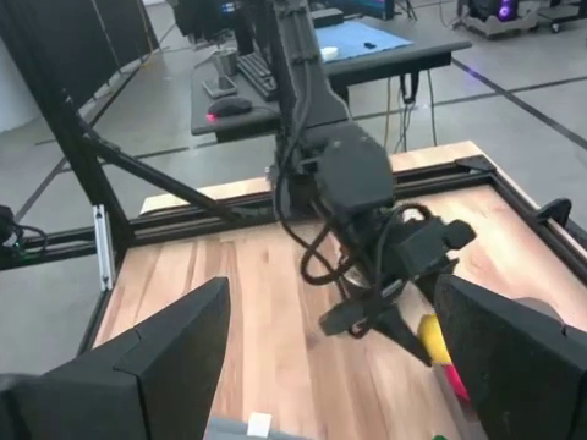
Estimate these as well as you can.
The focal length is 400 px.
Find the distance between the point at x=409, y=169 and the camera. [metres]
Close to 0.8 m.

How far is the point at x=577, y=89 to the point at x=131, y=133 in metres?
Around 3.7 m.

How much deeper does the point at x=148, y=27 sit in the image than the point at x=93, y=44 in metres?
1.2 m more distance.

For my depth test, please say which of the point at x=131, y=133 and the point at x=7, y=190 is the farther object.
The point at x=131, y=133 is the farther one.

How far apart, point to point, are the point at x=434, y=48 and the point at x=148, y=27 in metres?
roughly 5.7 m

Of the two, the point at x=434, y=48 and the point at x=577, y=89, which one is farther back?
Probably the point at x=577, y=89.

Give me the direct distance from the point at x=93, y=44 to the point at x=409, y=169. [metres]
Just about 4.7 m.

